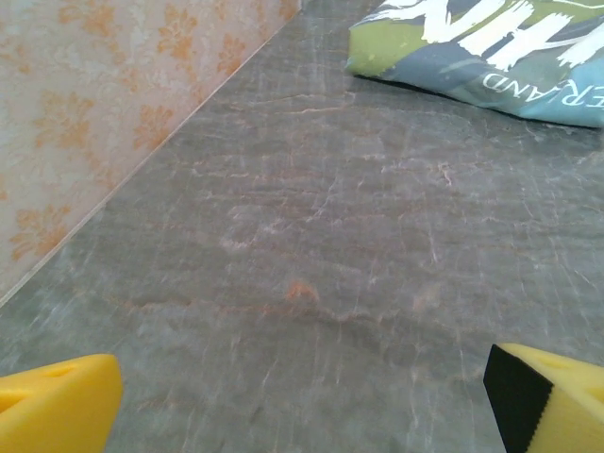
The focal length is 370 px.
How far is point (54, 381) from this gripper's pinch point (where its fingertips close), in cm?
5.4

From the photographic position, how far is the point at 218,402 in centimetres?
19.5

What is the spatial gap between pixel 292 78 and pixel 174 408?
296mm

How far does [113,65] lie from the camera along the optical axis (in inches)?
12.33

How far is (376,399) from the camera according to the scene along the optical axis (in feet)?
0.624

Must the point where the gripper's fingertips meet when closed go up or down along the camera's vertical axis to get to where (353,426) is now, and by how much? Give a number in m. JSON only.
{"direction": "down", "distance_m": 0.064}

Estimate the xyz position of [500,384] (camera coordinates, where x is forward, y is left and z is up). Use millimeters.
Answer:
(88, -49, -38)

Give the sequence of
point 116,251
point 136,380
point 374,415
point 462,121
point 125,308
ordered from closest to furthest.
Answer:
point 374,415
point 136,380
point 125,308
point 116,251
point 462,121

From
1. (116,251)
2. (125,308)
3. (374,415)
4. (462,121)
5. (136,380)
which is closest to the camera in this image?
(374,415)

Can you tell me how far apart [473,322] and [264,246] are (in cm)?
13.5

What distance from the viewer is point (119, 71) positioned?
0.319 m

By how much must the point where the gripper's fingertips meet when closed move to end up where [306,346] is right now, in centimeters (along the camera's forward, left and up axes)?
(11.5, -0.4, -3.3)

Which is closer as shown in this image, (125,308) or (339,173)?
(125,308)

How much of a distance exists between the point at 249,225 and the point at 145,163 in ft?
0.378

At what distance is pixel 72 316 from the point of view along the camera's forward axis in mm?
233

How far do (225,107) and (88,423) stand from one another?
11.97 inches

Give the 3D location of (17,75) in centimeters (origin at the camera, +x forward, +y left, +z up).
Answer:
(25.3, 19.3, 10.4)

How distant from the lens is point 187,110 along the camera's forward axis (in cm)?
40.8

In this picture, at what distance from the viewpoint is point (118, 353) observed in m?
0.217

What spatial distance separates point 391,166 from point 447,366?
0.148m

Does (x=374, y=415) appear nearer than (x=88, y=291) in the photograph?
Yes

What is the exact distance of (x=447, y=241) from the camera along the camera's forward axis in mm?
240

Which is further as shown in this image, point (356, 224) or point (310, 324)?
point (356, 224)

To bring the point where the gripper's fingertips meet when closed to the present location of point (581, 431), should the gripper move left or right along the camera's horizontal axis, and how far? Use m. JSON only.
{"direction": "right", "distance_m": 0.048}

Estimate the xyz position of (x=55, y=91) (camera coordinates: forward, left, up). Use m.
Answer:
(0.278, 0.183, 0.103)

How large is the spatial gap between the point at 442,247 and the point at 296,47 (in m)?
0.271

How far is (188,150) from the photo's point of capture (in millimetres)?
312
